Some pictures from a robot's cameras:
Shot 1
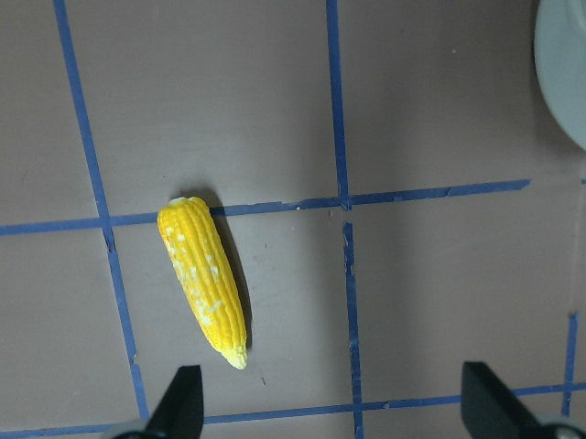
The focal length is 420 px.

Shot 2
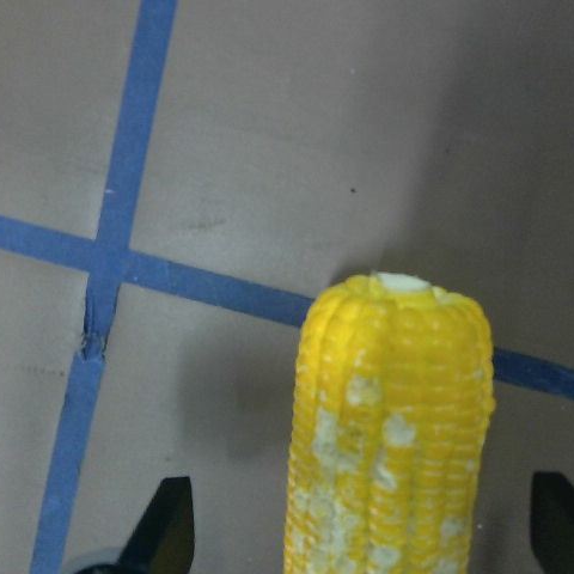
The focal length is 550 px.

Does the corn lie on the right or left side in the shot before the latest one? left
